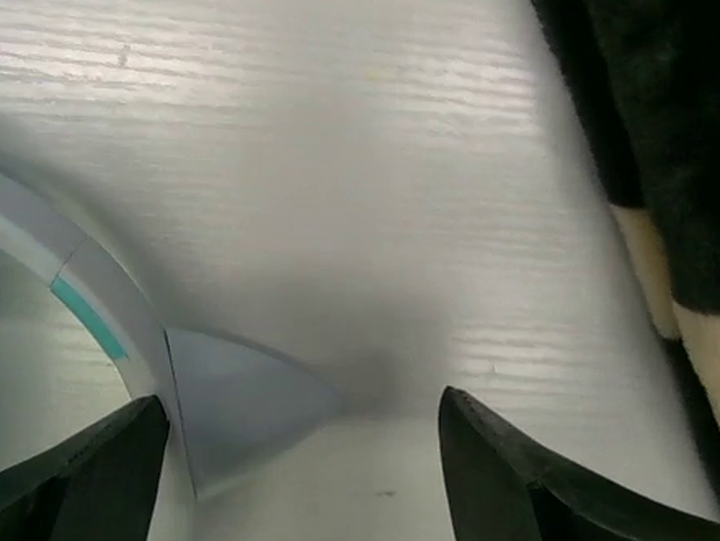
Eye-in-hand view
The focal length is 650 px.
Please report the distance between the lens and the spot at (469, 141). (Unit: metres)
About 0.167 m from the camera.
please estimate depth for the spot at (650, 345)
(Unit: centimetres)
The spot at (650, 345) sits about 17.8 cm away.
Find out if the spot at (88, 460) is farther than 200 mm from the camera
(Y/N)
N
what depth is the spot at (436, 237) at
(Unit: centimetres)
It's roughly 17.1 cm from the lens.
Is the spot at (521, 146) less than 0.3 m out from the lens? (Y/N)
Y
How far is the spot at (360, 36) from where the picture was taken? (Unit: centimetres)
The spot at (360, 36) sits about 16.2 cm away.
